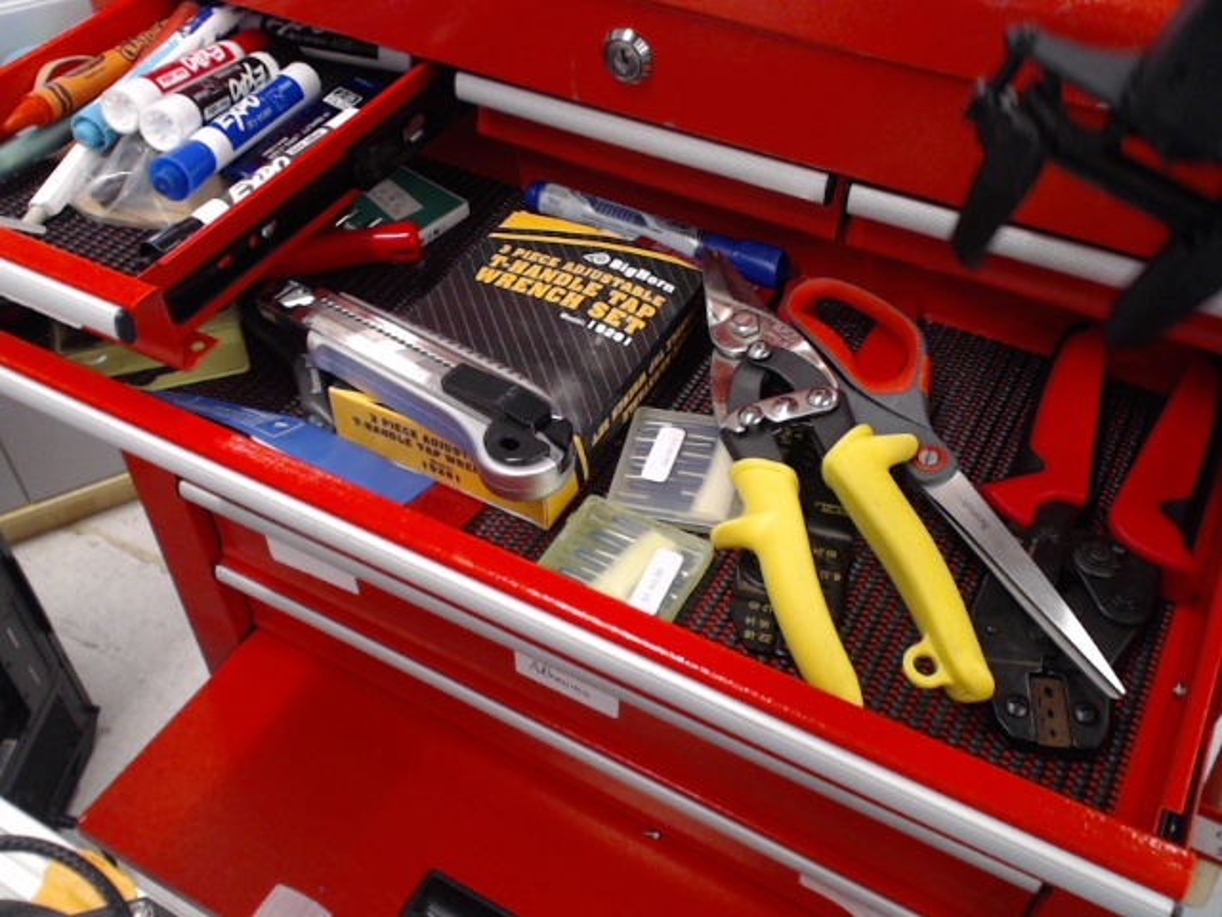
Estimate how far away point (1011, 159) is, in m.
0.32
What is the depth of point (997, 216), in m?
0.34
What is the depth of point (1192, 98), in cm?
29.4
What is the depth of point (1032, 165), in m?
0.32
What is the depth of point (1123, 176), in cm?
32.3
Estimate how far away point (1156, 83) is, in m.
0.30
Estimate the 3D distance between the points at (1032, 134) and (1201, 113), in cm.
4.1
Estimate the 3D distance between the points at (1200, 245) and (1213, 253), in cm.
1.1
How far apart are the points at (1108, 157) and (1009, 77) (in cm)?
3.6
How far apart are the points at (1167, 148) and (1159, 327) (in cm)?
5.8
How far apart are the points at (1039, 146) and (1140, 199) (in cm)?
3.4
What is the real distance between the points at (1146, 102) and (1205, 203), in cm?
3.9
